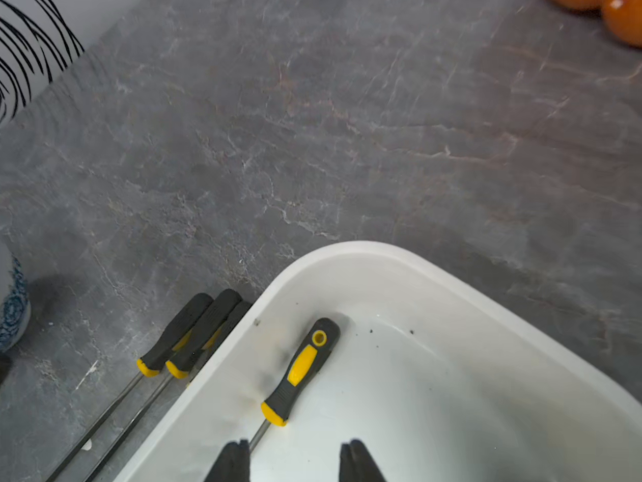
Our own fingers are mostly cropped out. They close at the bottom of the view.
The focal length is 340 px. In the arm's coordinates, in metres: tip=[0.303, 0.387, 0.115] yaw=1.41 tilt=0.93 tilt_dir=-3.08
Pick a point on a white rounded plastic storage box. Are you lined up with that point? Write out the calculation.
White rounded plastic storage box: pixel (474, 407)
Spot straight below the gripper: (347, 446)
Offset right in the picture ≈ 0.065 m
Offset up in the picture ≈ 0.018 m
Picture right, in the arm's axes = (cos(yaw), sin(yaw)) = (cos(1.41), sin(1.41)) = (0.160, 0.987)
Picture up, in the arm's axes = (-sin(yaw), cos(yaw)) = (-0.987, 0.160)
Move = offset right · picture right + offset up · picture up = 0.065 · (0.160, 0.987) + 0.018 · (-0.987, 0.160) = (-0.007, 0.067) m
Target = tip + move = (0.303, 0.387) + (-0.007, 0.067) = (0.296, 0.454) m
Distance to move = √((-0.007)² + 0.067²) = 0.067 m
Lined up (within 0.02 m)? 0.067 ≥ 0.02, so no
